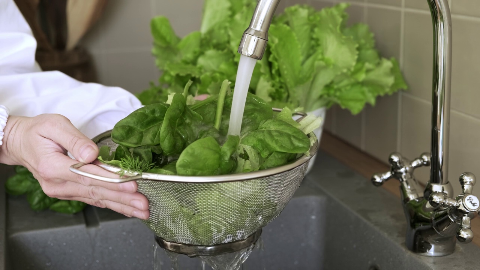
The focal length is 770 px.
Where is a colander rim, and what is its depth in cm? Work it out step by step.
Pixel: (209, 177)
Opposite edges: (92, 162), (317, 150)
Apparent size = √((317 - 92)² + (162 - 150)²) = 225 px
Real size ≈ 21.3 cm
Depth = focal length · real size / apparent size = 770 · 21.3 / 225 = 72.9 cm
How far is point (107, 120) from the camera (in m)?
1.042
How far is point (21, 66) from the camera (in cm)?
107.5
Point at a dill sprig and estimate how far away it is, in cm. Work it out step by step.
Pixel: (135, 165)
Opposite edges: (120, 163), (156, 167)
Apparent size = √((156 - 120)² + (167 - 163)²) = 36 px
Real size ≈ 3.6 cm
Depth = focal length · real size / apparent size = 770 · 3.6 / 36 = 77.0 cm
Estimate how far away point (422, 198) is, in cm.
92.3
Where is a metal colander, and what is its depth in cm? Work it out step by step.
Pixel: (210, 199)
Opposite edges: (70, 168), (289, 199)
Apparent size = √((289 - 70)² + (199 - 168)²) = 221 px
Real size ≈ 22.3 cm
Depth = focal length · real size / apparent size = 770 · 22.3 / 221 = 77.7 cm
